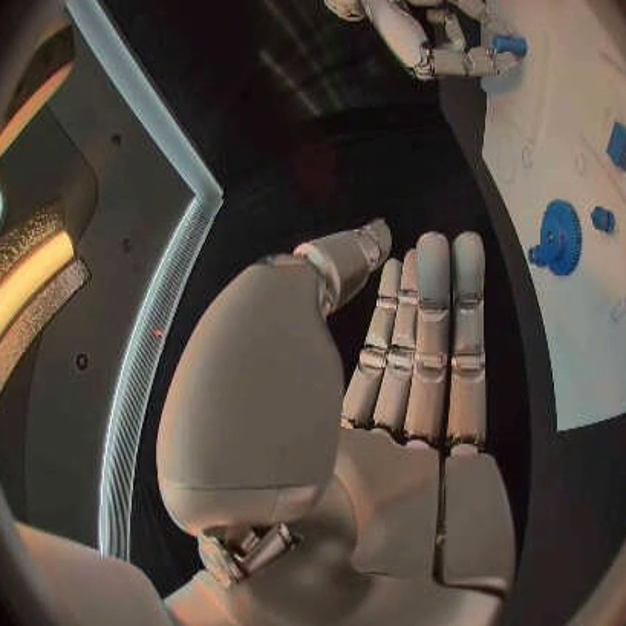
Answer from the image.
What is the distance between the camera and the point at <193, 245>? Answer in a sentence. The estimated depth of the point at <193, 245> from the camera is 168.3 cm.
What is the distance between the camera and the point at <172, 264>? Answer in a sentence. The estimated depth of the point at <172, 264> from the camera is 151.1 cm.
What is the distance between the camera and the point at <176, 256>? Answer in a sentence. The estimated depth of the point at <176, 256> from the camera is 154.8 cm.
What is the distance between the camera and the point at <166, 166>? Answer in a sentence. The estimated depth of the point at <166, 166> from the camera is 145.9 cm.
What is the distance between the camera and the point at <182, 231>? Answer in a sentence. The estimated depth of the point at <182, 231> from the camera is 160.5 cm.
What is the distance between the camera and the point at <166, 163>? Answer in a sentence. The estimated depth of the point at <166, 163> from the camera is 145.5 cm.
